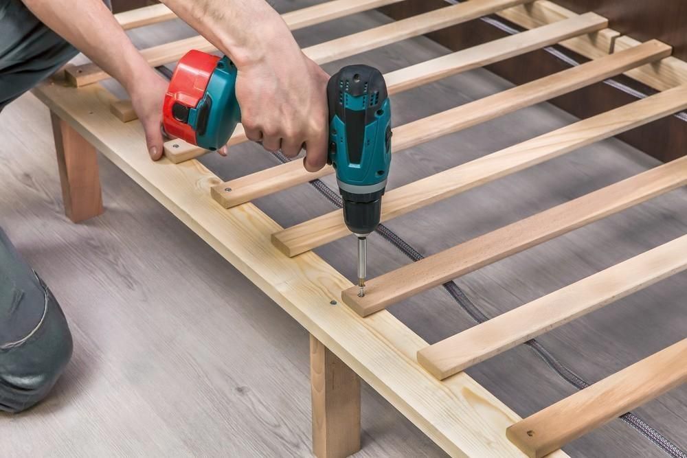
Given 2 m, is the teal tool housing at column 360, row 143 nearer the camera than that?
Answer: Yes.
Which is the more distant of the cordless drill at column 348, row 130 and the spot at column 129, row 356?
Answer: The spot at column 129, row 356.
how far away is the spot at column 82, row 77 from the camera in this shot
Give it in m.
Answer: 1.91 m.
